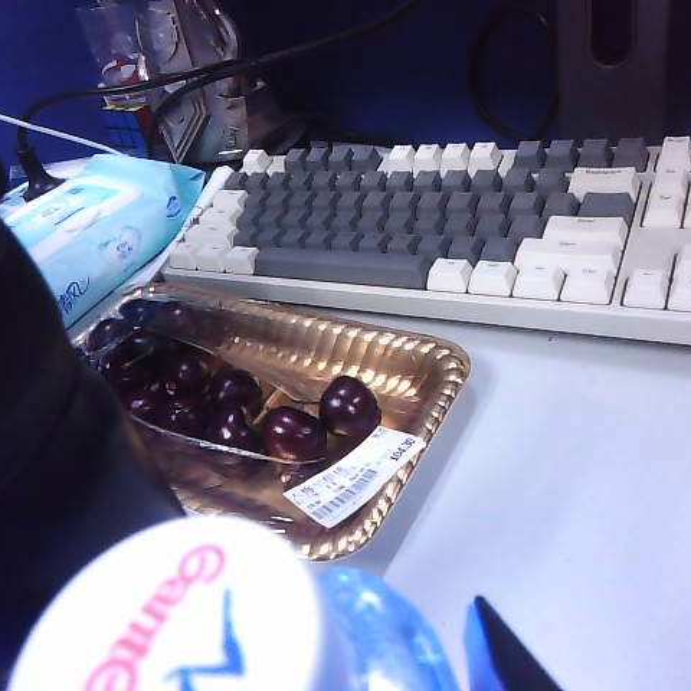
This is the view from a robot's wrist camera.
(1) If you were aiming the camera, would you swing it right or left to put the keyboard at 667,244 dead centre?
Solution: right
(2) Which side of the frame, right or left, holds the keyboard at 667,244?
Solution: right
